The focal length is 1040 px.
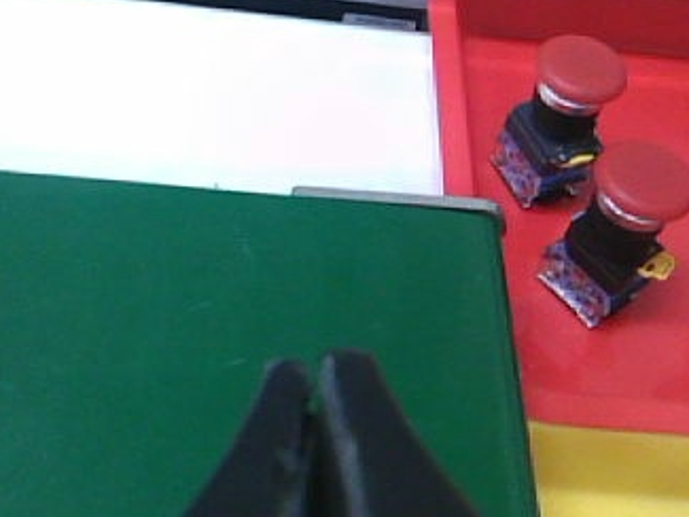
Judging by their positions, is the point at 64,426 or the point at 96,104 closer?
the point at 64,426

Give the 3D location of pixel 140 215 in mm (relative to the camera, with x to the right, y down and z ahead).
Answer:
(-70, -15, 356)

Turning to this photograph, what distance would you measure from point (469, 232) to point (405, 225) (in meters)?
0.02

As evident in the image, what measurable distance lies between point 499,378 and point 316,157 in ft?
0.55

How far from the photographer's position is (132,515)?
29.9 centimetres

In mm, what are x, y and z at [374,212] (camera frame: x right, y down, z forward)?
(11, -16, 371)

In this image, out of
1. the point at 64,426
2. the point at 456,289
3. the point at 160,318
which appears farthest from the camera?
the point at 456,289

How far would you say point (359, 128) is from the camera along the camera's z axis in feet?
1.61

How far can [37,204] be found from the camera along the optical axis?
1.153ft

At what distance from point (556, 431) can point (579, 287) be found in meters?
0.07

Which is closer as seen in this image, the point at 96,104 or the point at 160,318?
the point at 160,318

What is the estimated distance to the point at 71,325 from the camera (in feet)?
1.08

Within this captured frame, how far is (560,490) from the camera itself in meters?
0.40

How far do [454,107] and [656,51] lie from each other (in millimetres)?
142

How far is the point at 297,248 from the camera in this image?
0.36 m

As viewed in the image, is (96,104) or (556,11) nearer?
(96,104)

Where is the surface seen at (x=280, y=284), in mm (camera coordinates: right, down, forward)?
(-21, 9, 349)

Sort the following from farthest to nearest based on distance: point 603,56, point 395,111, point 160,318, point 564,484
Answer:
point 395,111 > point 603,56 > point 564,484 > point 160,318

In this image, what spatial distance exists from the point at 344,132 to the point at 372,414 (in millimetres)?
394

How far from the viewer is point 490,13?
20.49 inches

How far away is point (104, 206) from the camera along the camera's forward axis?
35.6 cm

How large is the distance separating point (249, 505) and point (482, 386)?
0.858ft

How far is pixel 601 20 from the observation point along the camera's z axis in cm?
52.3
